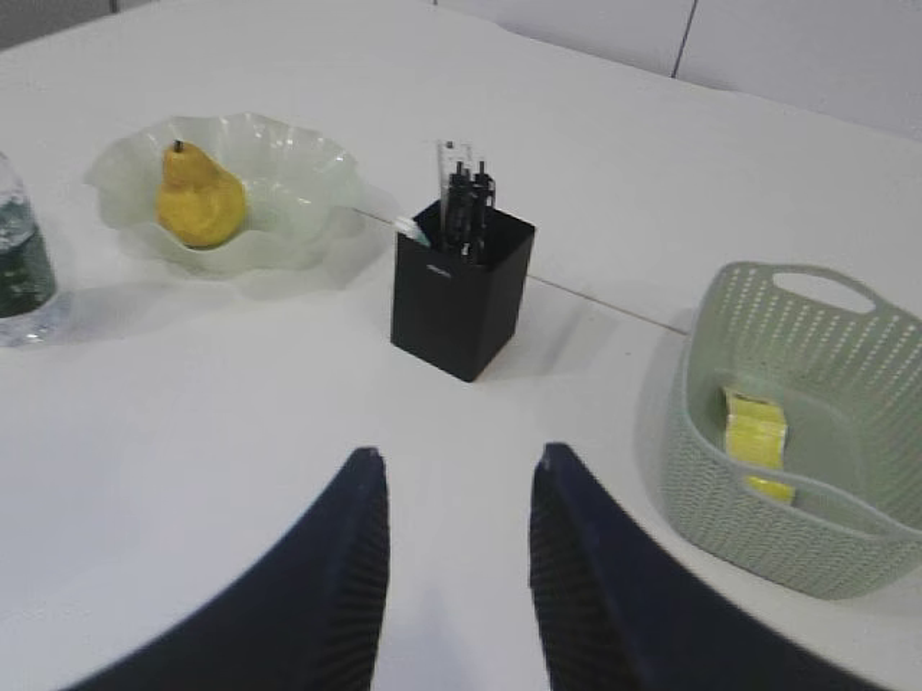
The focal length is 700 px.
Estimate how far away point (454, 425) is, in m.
0.482
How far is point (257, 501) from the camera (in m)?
0.420
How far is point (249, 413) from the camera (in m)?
0.471
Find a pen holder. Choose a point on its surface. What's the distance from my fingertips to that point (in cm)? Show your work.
Where the fingertips would meet: pixel (456, 466), depth ≈ 12.1 cm
Pen holder: pixel (455, 308), depth ≈ 47.9 cm
Ahead = object depth - fingertip depth = 47.9 - 12.1 = 35.8 cm
Right of the fingertips ≈ -0.4 cm
Down from the fingertips ≈ -3.2 cm
Distance = √(ahead² + right² + down²) = √(35.8² + (-0.4)² + (-3.2)²) = 35.9 cm
